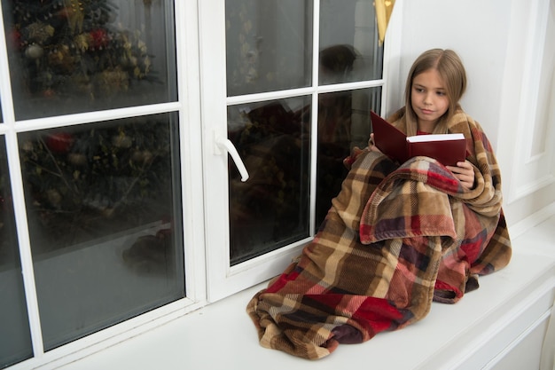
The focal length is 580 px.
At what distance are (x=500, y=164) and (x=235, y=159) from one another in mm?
911

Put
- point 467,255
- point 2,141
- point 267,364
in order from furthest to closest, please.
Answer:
point 467,255 > point 267,364 > point 2,141

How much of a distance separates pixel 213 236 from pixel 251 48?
47cm

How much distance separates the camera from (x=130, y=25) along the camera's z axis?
1202 millimetres

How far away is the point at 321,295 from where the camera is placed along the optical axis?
1455mm

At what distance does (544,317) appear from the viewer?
1.92 metres

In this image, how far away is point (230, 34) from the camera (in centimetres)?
138

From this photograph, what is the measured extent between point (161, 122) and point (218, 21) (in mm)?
261

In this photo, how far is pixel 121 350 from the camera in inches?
51.5

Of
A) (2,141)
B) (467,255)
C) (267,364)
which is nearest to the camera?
(2,141)

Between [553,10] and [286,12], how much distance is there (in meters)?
0.94

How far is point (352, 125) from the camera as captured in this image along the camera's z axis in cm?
181

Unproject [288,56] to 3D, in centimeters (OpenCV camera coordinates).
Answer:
(3, -34, 153)

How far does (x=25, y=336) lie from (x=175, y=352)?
317mm

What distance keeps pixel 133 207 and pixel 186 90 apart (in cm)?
29

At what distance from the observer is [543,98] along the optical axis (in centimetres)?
198

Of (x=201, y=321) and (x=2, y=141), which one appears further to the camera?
(x=201, y=321)

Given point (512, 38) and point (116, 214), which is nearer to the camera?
point (116, 214)

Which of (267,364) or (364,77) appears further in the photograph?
(364,77)

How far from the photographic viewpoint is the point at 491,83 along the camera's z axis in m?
1.74

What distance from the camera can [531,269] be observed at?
1769mm

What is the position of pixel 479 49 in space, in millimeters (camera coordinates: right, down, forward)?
(601, -404, 1740)

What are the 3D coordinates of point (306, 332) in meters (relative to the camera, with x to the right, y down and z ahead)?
(0.07, 0.33, 1.33)
